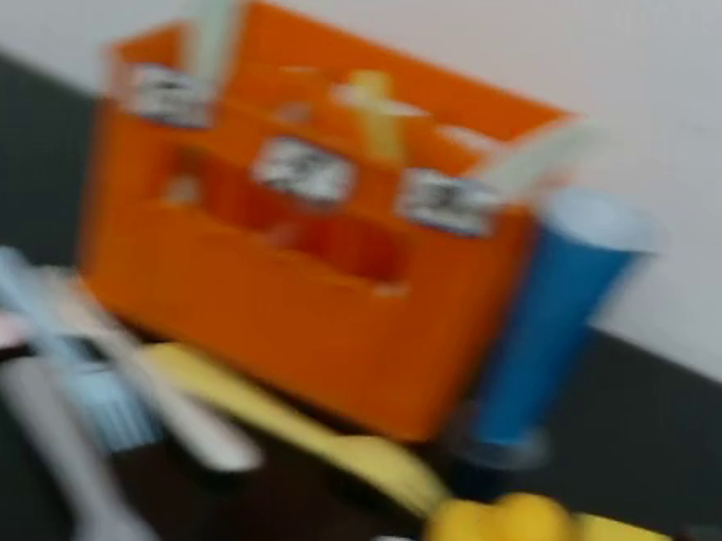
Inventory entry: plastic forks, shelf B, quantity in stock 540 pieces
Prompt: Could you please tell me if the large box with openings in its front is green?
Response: No, the box is orange.

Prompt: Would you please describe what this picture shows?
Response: A blurry, tilted view shows an orange box with black-and-white labels on a dark surface, with a blue cylinder beside it and forks and other utensils in front.

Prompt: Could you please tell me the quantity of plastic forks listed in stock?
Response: 540 pieces

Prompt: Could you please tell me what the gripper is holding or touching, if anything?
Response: Nothing that can be clearly seen

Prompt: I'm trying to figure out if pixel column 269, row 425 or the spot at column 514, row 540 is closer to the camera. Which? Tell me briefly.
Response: the spot at column 514, row 540

